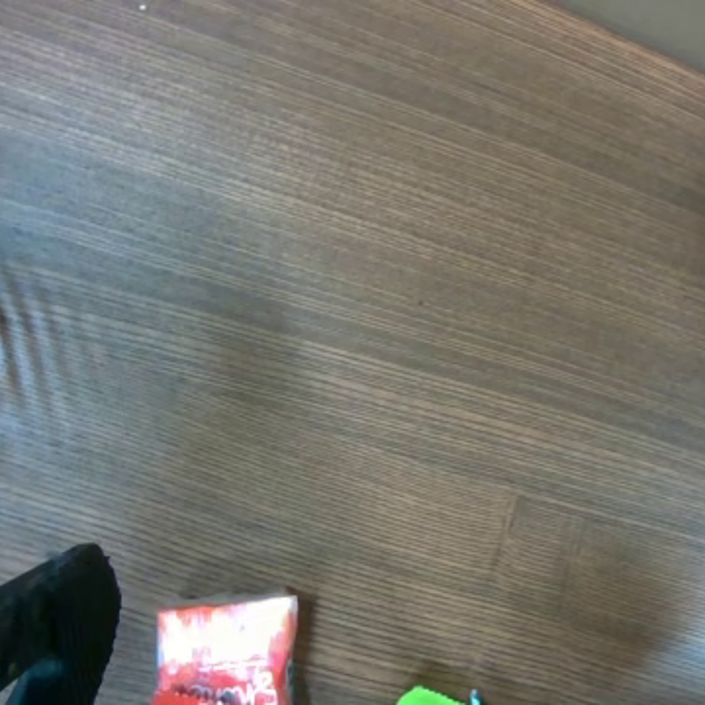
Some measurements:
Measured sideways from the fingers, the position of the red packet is 8 centimeters to the left.
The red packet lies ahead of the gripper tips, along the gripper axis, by 9 centimeters.
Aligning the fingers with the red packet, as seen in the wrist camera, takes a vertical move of 13 centimeters down.
